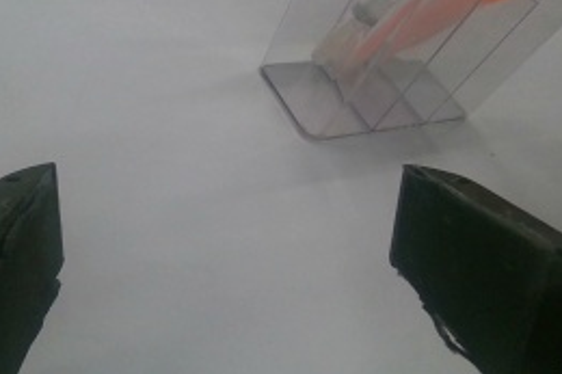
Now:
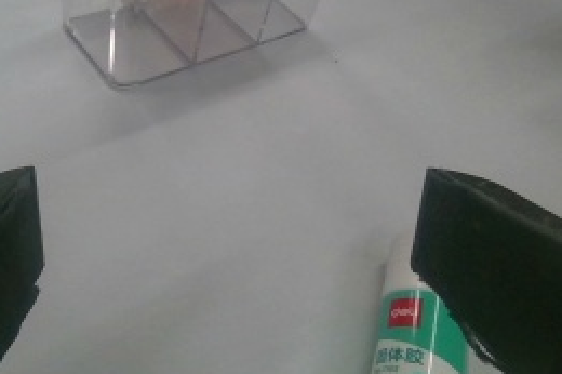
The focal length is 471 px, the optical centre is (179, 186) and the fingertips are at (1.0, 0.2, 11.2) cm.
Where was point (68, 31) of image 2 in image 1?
[264, 75]
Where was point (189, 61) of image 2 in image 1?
[368, 127]
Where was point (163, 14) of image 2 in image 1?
[345, 78]
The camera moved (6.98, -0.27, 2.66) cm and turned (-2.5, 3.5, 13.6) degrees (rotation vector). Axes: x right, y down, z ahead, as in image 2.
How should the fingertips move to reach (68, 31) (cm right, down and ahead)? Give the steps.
Same point in image 1: (264, 75)
Lens distortion: small
Corrected for the turn = (264, 75) rotated by (2.5, -3.5, -13.6) degrees = (205, 41)
Parallax in x = 205 - 68 = 137 px
Pixels from centre = 205 - 179 = 26 px
Depth = (focal length · move right - pixels from centre · move ahead) / parallax = (471 · 6.98 - 26 · 2.66) / 137 = (3287.58 - 69.16) / 137 = 3218.42 / 137 = 23.5 cm
Right of the camera = (x - centre x) · depth / focal length = (68 - 179) · 23.5 / 471 = -5.5 cm
Down from the camera = (y - centre y) · depth / focal length = (31 - 186) · 23.5 / 471 = -7.7 cm
From the fingertips = (right, down, depth) - fingertips = (-5.5, -7.7, 23.5) - (1.0, 0.2, 11.2) = (-6.5, -7.9, 12.3) cm
Between the fingers? no
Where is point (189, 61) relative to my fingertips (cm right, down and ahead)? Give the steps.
Same point in image 1: (368, 127)
Lens distortion: small
Corrected for the turn = (368, 127) rotated by (2.5, -3.5, -13.6) degrees = (316, 69)
Parallax in x = 316 - 189 = 127 px
Pixels from centre = 316 - 179 = 137 px
Depth = (focal length · move right - pixels from centre · move ahead) / parallax = (471 · 6.98 - 137 · 2.66) / 127 = (3287.58 - 364.42) / 127 = 2923.16 / 127 = 23.0 cm
Right of the camera = (x - centre x) · depth / focal length = (189 - 179) · 23.0 / 471 = 0.5 cm
Down from the camera = (y - centre y) · depth / focal length = (61 - 186) · 23.0 / 471 = -6.1 cm
From the fingertips = (right, down, depth) - fingertips = (0.5, -6.1, 23.0) - (1.0, 0.2, 11.2) = (-0.5, -6.3, 11.8) cm
Between the fingers? no
